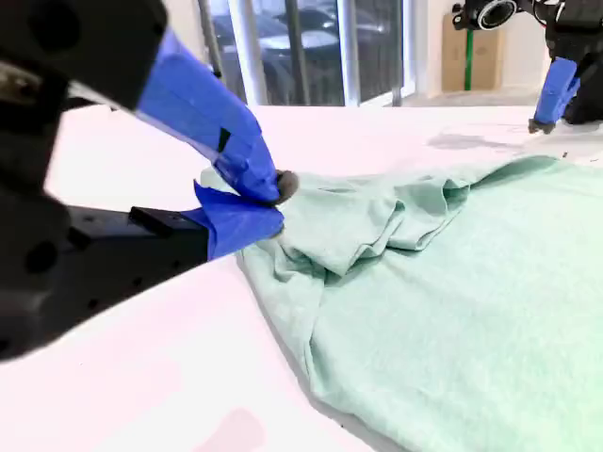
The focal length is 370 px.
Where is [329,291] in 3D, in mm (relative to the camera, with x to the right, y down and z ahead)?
(9, 23, 140)

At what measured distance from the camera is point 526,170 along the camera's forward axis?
22.1cm

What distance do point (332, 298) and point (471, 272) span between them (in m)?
0.054

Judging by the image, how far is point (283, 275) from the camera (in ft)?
0.485

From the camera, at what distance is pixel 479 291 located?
129mm

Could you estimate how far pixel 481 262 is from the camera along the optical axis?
5.73 inches

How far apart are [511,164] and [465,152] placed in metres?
0.056

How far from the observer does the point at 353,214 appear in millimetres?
192

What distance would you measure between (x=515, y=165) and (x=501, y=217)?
66mm

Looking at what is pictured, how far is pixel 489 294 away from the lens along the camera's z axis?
12.7 centimetres

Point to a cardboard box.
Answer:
[469,39]

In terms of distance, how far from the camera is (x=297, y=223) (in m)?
0.189

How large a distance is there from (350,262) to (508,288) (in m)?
0.056

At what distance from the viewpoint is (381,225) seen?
0.581 ft

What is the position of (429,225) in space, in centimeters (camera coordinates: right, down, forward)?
(5.9, -0.3, 17.6)
